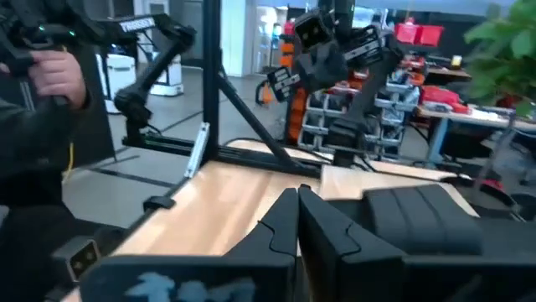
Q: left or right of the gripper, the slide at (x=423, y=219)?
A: right
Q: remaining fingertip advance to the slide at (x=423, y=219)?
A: 8.5 centimetres
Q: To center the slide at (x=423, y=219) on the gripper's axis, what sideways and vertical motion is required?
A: right 11.2 centimetres, then down 7.0 centimetres
